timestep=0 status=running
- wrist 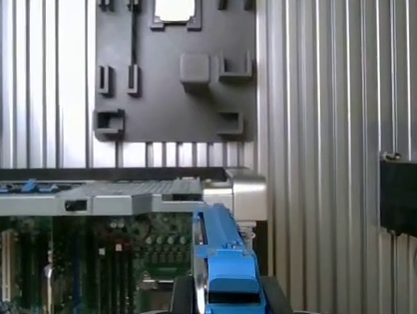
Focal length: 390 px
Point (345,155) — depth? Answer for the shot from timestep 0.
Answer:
519 mm
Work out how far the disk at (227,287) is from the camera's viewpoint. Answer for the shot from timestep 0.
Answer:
116 mm
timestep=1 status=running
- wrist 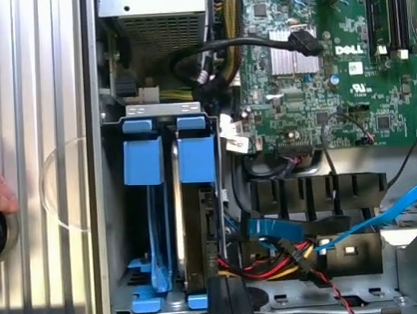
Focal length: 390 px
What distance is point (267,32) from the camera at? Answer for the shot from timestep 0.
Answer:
514 mm
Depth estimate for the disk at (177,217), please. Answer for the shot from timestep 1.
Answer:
239 mm
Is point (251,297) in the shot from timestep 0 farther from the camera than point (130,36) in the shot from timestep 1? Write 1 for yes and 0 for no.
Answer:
0
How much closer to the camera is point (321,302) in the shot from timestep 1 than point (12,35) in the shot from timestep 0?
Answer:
219 mm
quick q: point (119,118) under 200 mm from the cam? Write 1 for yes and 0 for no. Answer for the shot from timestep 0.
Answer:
0
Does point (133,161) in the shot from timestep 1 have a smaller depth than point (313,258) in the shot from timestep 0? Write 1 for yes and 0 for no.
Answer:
1
